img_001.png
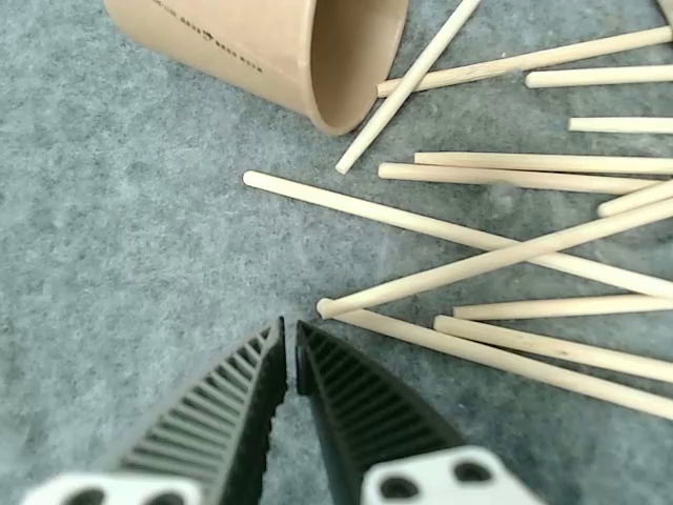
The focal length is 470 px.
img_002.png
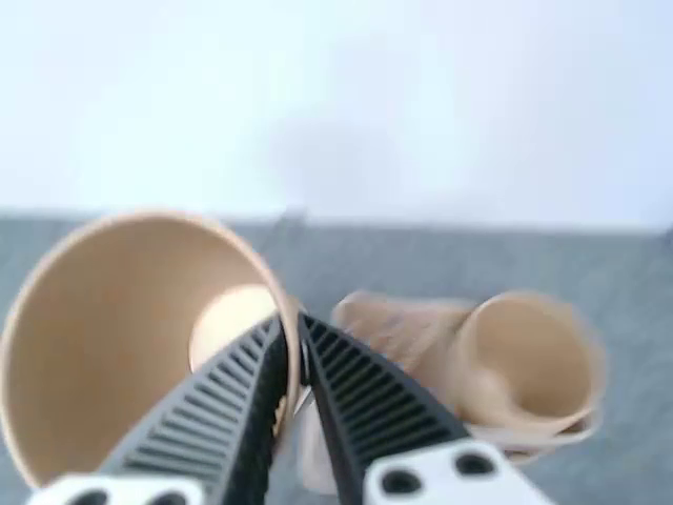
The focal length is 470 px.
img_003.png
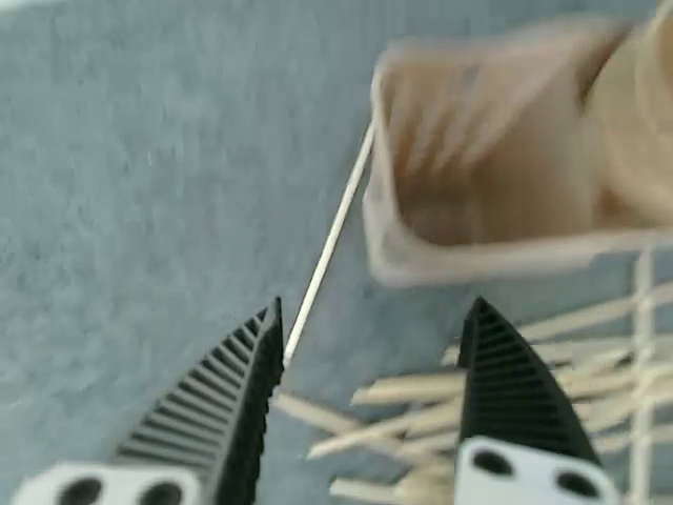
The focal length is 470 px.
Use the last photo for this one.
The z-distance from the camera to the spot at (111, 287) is 31.1 centimetres.
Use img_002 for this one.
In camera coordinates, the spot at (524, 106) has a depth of 44.3 centimetres.
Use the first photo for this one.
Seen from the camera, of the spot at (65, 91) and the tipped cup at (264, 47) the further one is the spot at (65, 91).
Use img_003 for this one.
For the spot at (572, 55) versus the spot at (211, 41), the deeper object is the spot at (211, 41).
